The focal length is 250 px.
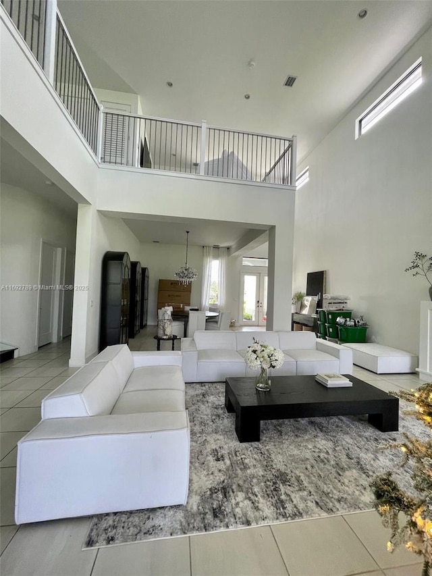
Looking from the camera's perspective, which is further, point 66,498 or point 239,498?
point 239,498

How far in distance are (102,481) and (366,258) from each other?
19.9 feet

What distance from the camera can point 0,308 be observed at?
4102 mm

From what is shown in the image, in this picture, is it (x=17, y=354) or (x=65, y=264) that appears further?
(x=65, y=264)

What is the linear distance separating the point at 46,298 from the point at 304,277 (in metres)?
7.28

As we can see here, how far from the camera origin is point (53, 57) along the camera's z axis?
2773 millimetres

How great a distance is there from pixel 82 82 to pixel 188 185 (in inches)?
83.4

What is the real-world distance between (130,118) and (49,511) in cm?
640

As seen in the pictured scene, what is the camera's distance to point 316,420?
2.56m

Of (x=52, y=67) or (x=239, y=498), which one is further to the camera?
(x=52, y=67)

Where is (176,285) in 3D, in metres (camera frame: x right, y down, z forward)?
(-1.36, -0.09, 8.67)

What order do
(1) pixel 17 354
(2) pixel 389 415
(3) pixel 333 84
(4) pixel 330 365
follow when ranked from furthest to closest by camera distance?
(3) pixel 333 84, (1) pixel 17 354, (4) pixel 330 365, (2) pixel 389 415

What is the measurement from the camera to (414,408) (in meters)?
2.98

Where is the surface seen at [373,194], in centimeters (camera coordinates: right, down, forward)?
(342, -202, 547)

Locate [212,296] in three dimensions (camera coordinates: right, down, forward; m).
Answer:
(-0.11, 0.30, 9.34)

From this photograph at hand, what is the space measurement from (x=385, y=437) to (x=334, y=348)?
155 cm

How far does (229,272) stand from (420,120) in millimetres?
6420

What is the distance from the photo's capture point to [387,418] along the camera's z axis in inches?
92.3

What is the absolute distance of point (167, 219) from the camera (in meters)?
4.82

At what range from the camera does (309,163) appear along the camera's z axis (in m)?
8.22

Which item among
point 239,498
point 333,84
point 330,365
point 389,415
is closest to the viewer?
point 239,498

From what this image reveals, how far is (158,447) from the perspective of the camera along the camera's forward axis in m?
1.37

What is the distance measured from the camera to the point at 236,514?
1.45 metres
